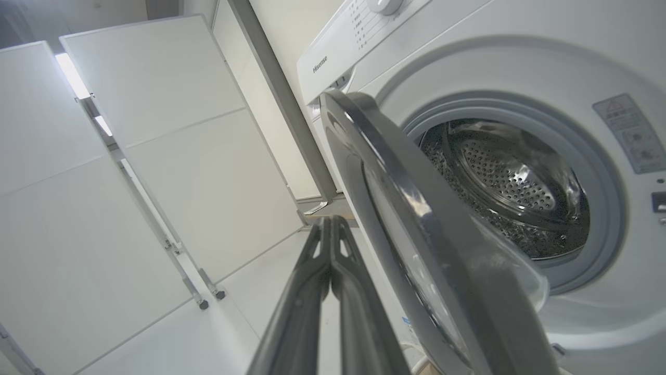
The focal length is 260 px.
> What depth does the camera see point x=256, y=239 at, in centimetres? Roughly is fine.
182 cm
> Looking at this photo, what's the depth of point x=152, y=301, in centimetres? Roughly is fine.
150 cm
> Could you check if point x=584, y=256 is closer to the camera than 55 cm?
yes
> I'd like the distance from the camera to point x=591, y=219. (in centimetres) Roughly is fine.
30 cm
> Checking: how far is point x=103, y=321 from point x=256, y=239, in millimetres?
932 mm
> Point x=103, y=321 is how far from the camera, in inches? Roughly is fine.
54 in
